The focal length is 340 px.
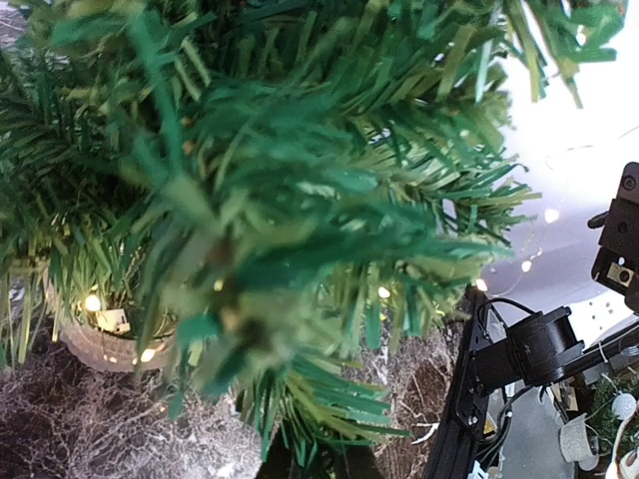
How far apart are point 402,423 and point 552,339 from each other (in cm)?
20.2

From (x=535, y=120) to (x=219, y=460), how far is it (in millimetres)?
575

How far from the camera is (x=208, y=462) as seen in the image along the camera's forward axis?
179mm

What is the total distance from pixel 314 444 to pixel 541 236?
591 mm

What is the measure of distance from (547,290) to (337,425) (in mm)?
645

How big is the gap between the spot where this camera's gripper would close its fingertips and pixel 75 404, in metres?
0.154

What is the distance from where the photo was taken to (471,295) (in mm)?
550

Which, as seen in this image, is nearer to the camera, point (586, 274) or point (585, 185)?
point (585, 185)

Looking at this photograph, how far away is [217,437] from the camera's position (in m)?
0.193

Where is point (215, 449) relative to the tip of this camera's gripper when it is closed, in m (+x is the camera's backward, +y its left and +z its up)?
(-0.095, 0.064, -0.081)

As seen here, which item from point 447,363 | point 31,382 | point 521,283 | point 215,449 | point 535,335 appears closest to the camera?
point 31,382

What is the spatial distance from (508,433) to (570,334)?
0.203 meters

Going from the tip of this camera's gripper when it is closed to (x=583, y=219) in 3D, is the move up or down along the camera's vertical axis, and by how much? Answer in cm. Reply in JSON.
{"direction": "up", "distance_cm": 9.1}

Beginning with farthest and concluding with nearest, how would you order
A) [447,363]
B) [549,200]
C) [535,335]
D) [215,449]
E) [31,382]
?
[549,200], [447,363], [535,335], [215,449], [31,382]

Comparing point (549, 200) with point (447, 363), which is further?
point (549, 200)

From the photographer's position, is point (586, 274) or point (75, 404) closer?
point (75, 404)

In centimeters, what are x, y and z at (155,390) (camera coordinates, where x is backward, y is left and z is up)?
(-18.6, 9.8, -9.4)

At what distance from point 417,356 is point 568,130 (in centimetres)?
41.7

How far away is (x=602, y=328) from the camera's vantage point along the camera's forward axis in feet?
0.986

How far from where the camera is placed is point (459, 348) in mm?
441

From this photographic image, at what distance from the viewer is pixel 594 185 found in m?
0.425

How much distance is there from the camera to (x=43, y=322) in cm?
16.0

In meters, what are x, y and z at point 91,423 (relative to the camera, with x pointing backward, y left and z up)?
(-0.149, 0.126, -0.105)

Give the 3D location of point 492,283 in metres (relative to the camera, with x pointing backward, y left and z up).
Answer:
(-0.583, -0.344, -0.081)

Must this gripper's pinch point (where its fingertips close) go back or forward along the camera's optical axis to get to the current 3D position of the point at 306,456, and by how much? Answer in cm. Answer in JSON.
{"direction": "back", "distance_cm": 2.2}

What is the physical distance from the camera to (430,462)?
0.944 feet

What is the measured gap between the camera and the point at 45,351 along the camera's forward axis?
0.500ft
